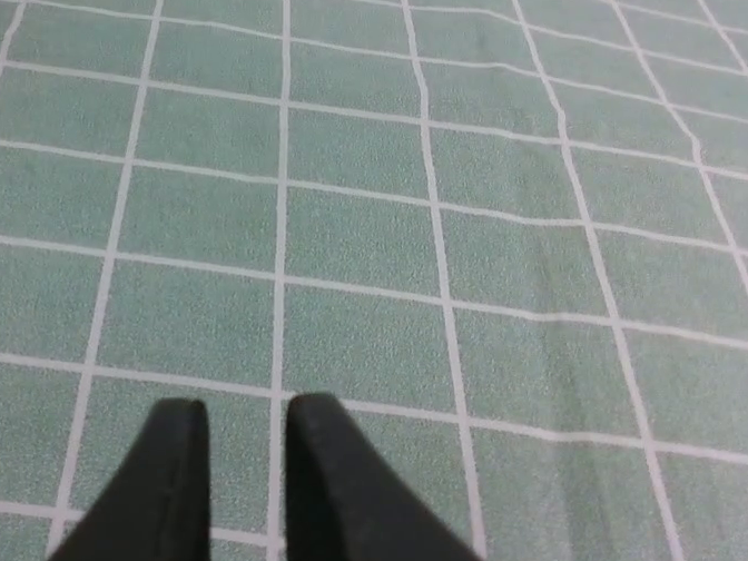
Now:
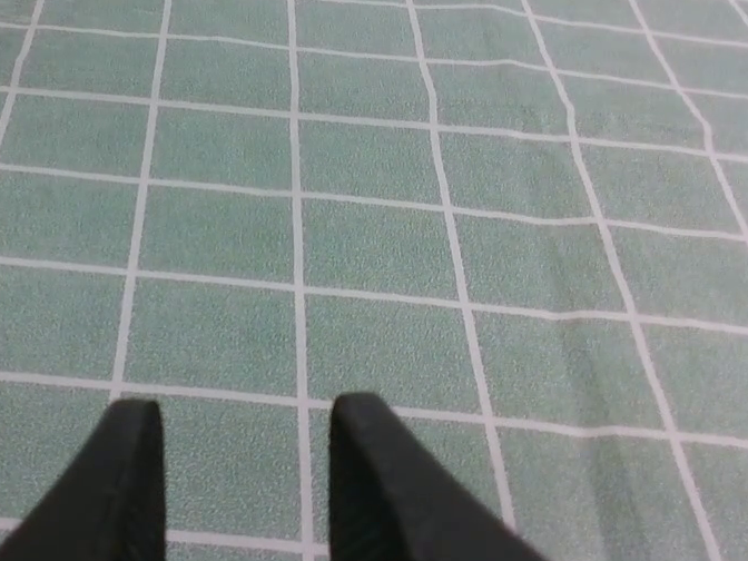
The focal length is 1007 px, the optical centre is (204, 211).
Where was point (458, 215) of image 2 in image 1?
[444, 211]
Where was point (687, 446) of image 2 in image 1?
[661, 456]
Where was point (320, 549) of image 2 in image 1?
[281, 543]
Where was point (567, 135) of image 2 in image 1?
[557, 138]
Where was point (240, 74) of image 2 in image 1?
[232, 61]
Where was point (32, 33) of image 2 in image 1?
[24, 8]
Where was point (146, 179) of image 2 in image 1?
[131, 160]
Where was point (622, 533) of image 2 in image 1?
[590, 541]
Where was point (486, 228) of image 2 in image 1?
[472, 225]
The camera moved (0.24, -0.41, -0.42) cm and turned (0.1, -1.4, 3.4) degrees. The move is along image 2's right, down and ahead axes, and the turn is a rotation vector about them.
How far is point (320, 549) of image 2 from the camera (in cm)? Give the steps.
Same point in image 1: (281, 543)
Lens distortion: small
Corrected for the turn = (281, 543) rotated by (-0.1, 1.4, -3.4) degrees = (326, 540)
Parallax in y = 540 − 549 = -9 px, too small to triangulate
Depth by eye ≈ 23.4 cm
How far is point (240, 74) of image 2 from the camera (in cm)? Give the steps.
Same point in image 1: (232, 61)
Lens distortion: small
Corrected for the turn = (232, 61) rotated by (-0.1, 1.4, -3.4) degrees = (248, 61)
Parallax in y = 61 − 74 = -13 px
Pixels from centre = 61 − 211 = -150 px
Depth = (focal length × move down − pixels from centre × move ahead) / parallax = (1007 × (-0.41) − (-150) × (-0.42)) / (-13) = (-412.87 − 63) / (-13) = -475.87 / (-13) = 36.6 cm
